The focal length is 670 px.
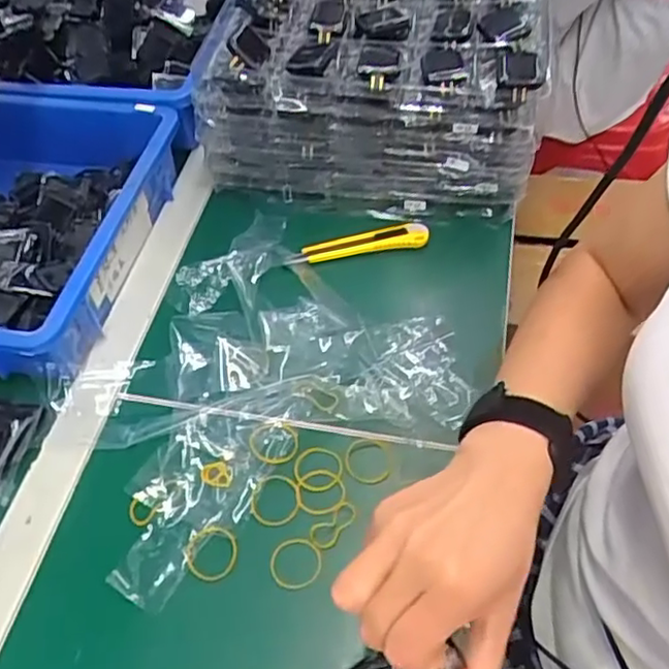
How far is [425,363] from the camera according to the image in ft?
1.723

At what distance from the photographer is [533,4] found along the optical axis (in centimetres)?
60.7

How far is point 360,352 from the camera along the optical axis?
0.533 m

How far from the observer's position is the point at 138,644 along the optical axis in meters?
0.431

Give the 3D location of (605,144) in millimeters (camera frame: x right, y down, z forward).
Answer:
(464, -326, 1141)

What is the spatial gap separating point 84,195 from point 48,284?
0.348 feet

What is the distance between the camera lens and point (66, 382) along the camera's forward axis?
531 millimetres

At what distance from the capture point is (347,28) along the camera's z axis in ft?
1.997

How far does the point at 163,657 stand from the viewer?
43.4cm

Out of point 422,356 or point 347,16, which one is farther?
point 347,16

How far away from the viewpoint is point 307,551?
45.2cm

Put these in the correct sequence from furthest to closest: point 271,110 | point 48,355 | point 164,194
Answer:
point 164,194
point 271,110
point 48,355

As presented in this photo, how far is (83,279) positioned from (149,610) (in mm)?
251

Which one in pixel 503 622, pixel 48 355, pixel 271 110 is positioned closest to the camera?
pixel 503 622

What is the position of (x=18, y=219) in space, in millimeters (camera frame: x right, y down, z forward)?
(-287, -104, 603)

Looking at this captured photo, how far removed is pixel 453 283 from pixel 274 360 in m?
0.214

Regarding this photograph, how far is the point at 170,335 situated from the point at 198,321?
25mm

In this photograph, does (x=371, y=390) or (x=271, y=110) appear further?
(x=271, y=110)

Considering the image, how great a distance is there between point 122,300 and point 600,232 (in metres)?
0.405

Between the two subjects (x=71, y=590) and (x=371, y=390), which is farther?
(x=371, y=390)

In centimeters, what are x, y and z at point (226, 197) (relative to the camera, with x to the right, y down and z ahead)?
(-10.7, -13.5, 65.9)

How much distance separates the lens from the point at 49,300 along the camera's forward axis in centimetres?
54.5

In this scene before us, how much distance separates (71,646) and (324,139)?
432 mm
